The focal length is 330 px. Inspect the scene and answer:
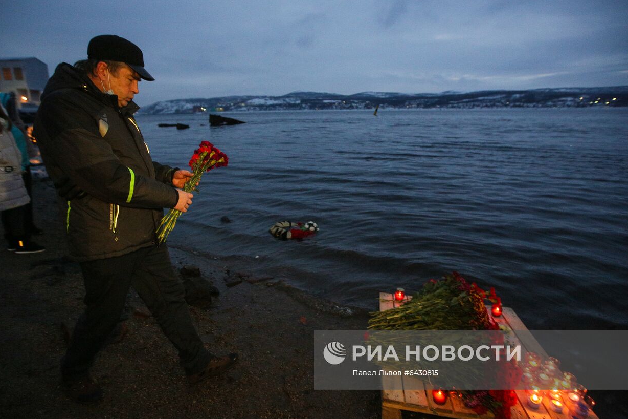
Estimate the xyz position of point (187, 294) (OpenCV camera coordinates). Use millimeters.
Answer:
(-2048, 1377, 5369)

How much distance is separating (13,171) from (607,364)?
1037 cm

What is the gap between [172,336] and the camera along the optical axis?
11.0ft

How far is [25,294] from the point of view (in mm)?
5338

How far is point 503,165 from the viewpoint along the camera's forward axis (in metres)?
20.7

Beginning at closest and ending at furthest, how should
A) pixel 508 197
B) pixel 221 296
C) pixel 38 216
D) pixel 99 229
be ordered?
pixel 99 229 → pixel 221 296 → pixel 38 216 → pixel 508 197

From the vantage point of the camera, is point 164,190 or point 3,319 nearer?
point 164,190

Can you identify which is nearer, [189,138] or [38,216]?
[38,216]

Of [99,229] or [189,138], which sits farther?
[189,138]

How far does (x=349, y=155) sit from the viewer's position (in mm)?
25737

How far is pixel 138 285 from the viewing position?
10.3 feet

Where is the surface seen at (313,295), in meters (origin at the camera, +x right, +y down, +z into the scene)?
(0.00, 1.63, 6.28)

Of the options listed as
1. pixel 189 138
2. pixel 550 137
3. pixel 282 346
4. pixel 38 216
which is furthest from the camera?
pixel 189 138

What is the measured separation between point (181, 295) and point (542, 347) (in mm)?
5446

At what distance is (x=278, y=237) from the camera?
30.1 feet

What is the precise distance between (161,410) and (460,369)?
3.03 meters

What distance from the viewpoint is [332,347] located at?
183 inches

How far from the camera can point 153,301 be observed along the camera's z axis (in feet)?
10.5

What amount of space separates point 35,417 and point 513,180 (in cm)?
1879

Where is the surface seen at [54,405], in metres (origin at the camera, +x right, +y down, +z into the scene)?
(-2.59, 1.95, 3.33)

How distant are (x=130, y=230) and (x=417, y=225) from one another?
8.79 metres

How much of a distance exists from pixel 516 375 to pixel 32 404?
15.4 ft

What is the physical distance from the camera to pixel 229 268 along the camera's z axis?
7.41 metres
